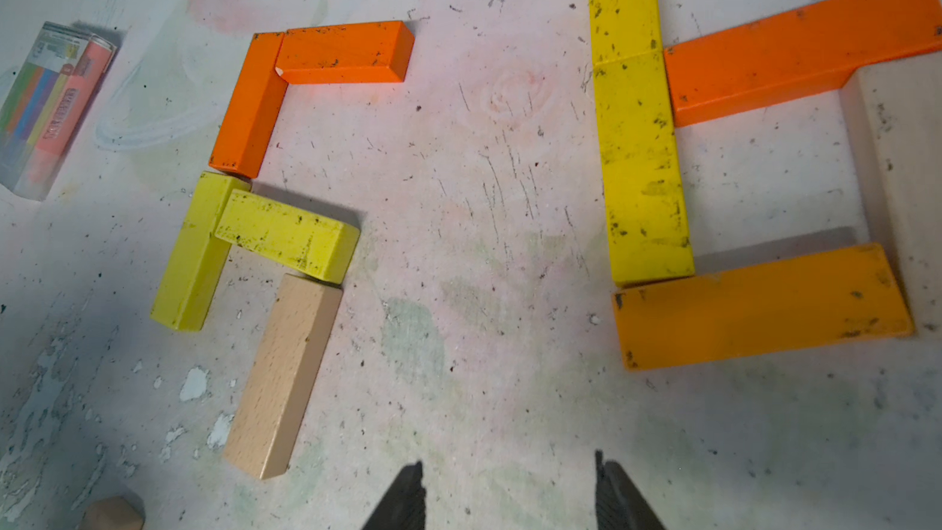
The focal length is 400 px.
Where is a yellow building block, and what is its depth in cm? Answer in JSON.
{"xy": [651, 255], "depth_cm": 15.3}
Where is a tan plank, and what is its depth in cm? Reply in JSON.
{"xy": [935, 200], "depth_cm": 12.9}
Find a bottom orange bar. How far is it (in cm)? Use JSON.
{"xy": [819, 300], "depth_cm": 13.3}
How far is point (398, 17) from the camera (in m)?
0.249
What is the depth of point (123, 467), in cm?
24.2
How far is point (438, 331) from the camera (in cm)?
19.2
